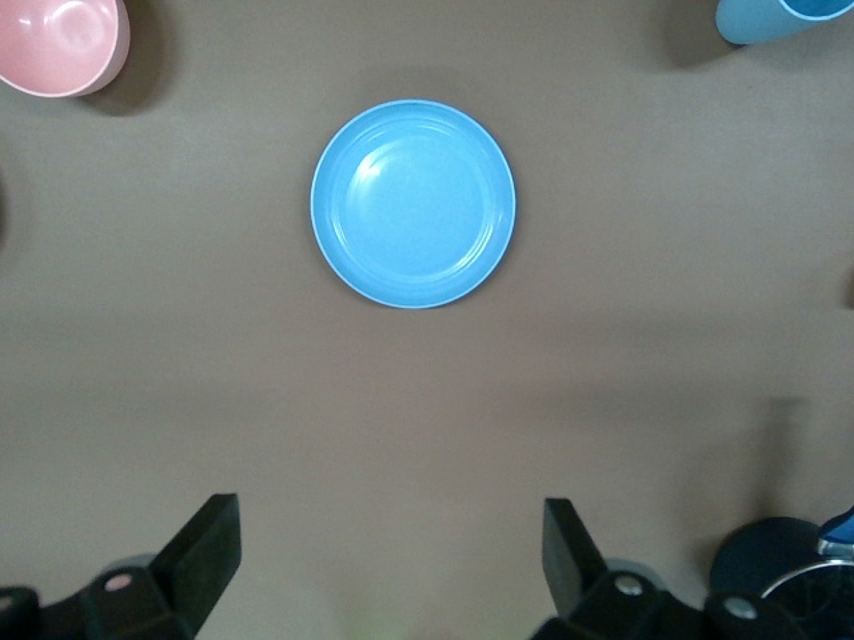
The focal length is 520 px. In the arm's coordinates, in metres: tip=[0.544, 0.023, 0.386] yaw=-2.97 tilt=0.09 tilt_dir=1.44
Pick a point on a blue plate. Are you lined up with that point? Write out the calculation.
Blue plate: at (414, 196)
Where the gripper would land: (425, 309)
Offset right in the image ≈ -0.009 m
Offset up in the image ≈ 0.112 m
Image right, in the arm's axes = (cos(yaw), sin(yaw)) = (cos(-2.97), sin(-2.97)) = (-0.985, -0.171)
Image up, in the arm's axes = (-sin(yaw), cos(yaw)) = (0.171, -0.985)
Move = offset right × image right + offset up × image up = -0.009 × (-0.985, -0.171) + 0.112 × (0.171, -0.985) = (0.028, -0.109) m
Target = tip + move = (0.544, 0.023) + (0.028, -0.109) = (0.572, -0.086) m
Distance to move = √(0.028² + (-0.109)²) = 0.113 m
Lined up (within 0.02 m)? 0.113 ≥ 0.02, so no
